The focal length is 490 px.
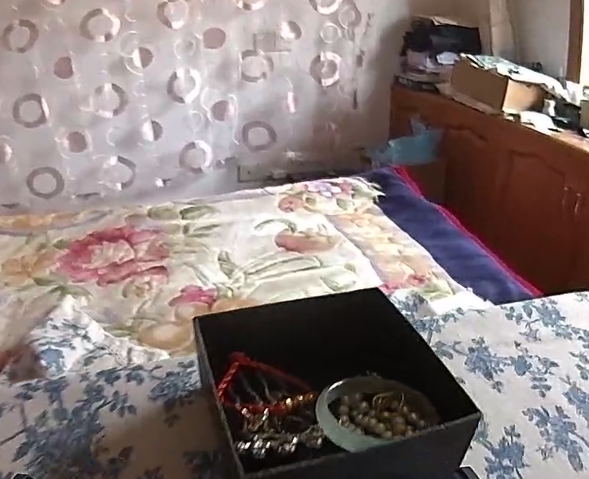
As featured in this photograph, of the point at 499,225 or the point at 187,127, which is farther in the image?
the point at 187,127

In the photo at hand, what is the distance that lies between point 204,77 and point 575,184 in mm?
1468

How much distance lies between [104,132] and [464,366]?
189.4 centimetres

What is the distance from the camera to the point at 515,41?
6.409 ft

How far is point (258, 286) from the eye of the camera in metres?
0.981

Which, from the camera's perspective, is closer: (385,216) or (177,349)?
(177,349)

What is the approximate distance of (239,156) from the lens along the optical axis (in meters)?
2.179

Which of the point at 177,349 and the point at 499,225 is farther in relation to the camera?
the point at 499,225

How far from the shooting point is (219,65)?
78.05 inches

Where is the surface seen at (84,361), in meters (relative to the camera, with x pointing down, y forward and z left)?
(0.186, 0.711, 0.332)

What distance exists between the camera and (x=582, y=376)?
0.334 metres

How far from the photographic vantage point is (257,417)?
26.1 centimetres

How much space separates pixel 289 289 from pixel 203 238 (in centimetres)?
32.0

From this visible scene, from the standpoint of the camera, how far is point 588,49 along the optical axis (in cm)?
165.3

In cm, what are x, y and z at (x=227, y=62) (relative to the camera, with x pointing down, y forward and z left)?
(-76.1, 198.7, 26.3)

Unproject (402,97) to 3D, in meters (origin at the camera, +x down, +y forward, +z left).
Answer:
(-0.679, 2.220, -0.510)

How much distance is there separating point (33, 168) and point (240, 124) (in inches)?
35.57

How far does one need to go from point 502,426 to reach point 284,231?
96.8 cm

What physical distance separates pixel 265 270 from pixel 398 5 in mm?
1696

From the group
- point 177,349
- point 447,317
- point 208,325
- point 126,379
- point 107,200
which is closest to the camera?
point 208,325

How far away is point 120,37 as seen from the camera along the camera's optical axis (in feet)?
5.861

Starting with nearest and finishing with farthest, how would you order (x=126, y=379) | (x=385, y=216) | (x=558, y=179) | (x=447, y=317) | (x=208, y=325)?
(x=208, y=325) → (x=126, y=379) → (x=447, y=317) → (x=385, y=216) → (x=558, y=179)

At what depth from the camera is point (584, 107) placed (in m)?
1.599
